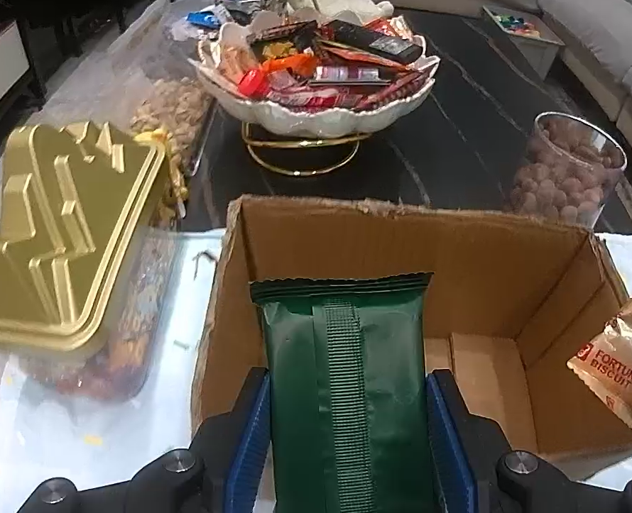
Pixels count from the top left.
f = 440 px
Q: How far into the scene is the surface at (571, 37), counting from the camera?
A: 1260 millimeters
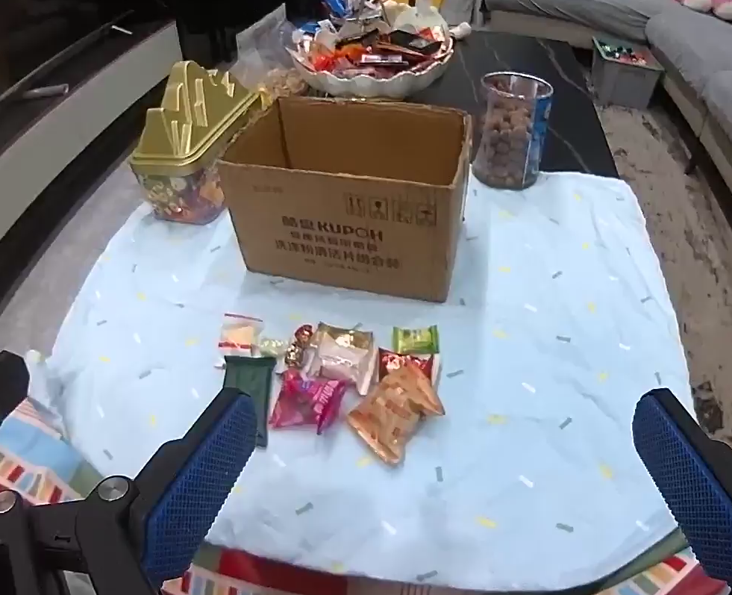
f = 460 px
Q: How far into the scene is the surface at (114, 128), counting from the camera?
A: 1454 millimeters
